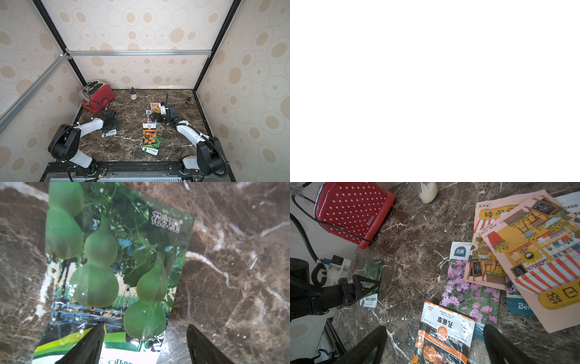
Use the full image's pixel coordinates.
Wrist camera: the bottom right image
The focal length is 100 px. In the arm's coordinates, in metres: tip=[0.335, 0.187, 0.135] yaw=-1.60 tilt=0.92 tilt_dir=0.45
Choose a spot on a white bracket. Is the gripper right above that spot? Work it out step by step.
White bracket: at (346, 264)
Spot straight below the gripper: (466, 319)
Offset right in the image ~ -0.340 m
Offset up in the image ~ 0.138 m
Image right, in the arm's axes = (cos(yaw), sin(yaw)) = (cos(-1.60), sin(-1.60)) = (-0.029, -1.000)
Image up, in the arm's axes = (-sin(yaw), cos(yaw)) = (1.000, -0.029)
Move = offset right * image right + offset up * image up = -0.340 * (-0.029, -1.000) + 0.138 * (1.000, -0.029) = (0.148, 0.336) m
Target = tip + move = (0.335, 0.187) + (0.148, 0.336) = (0.483, 0.523) m
Distance to move = sqrt(0.148**2 + 0.336**2) = 0.367 m
Lined up (within 0.02 m)? 0.367 >= 0.02, so no
